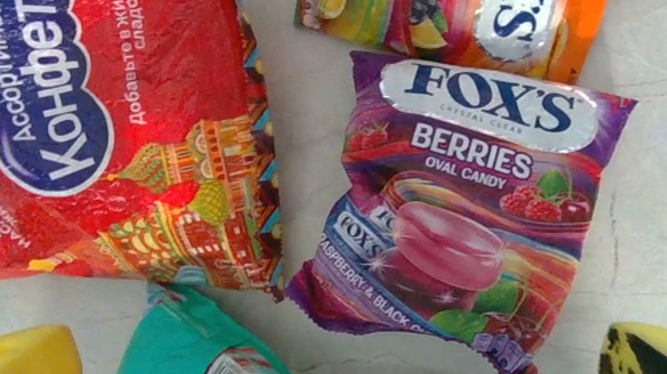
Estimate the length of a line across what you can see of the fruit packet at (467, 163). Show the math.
Actual size ≈ 12.2 cm
Endpoints: (418, 331), (495, 72)
Size in the image = √((495 − 418)² + (331 − 72)²) = 270 px
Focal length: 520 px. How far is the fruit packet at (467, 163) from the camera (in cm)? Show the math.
Depth = focal length × actual size ÷ size in the image = 520 × 12.2 ÷ 270 = 23.5 cm
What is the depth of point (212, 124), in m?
0.268
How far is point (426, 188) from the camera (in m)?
0.229
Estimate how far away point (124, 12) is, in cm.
25.7
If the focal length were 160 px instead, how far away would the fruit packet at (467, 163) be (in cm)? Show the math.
Depth = focal length × actual size ÷ size in the image = 160 × 12.2 ÷ 270 = 7.2 cm
